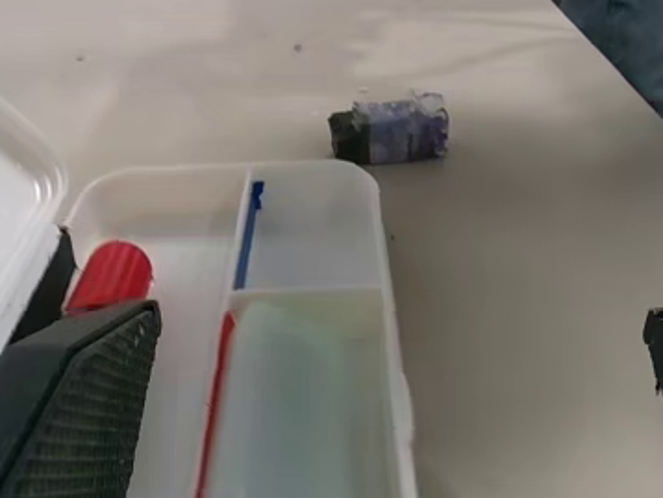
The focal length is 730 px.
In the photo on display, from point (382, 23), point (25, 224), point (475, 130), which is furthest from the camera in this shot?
point (382, 23)

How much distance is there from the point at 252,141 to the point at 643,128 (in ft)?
0.487

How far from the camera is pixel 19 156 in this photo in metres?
0.209

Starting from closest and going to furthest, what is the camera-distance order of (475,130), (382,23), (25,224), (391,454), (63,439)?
1. (63,439)
2. (391,454)
3. (25,224)
4. (475,130)
5. (382,23)

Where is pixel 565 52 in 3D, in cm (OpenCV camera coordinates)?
(10.6, -8.9, 33.0)

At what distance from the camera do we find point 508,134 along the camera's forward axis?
0.899ft

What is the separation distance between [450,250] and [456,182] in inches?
1.59

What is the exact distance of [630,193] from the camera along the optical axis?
0.780 feet

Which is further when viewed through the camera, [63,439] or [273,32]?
[273,32]

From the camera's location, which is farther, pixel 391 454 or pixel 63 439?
pixel 391 454

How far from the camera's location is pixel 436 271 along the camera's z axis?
0.678 ft

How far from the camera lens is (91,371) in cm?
7.9

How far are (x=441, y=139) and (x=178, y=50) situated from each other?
16.0 centimetres

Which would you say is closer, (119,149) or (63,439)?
(63,439)

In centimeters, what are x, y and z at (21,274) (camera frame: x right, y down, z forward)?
(-7.7, 0.7, 18.1)

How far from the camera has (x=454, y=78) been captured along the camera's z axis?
314 millimetres

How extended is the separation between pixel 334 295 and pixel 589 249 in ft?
0.275

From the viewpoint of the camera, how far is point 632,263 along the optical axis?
20.8 cm

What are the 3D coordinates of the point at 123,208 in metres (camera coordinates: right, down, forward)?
(-0.066, -0.013, 0.232)

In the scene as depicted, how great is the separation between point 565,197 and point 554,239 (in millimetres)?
26

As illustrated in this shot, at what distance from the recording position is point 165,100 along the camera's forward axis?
1.016 feet

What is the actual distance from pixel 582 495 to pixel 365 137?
140 mm

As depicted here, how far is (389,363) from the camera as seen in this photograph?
0.541 feet
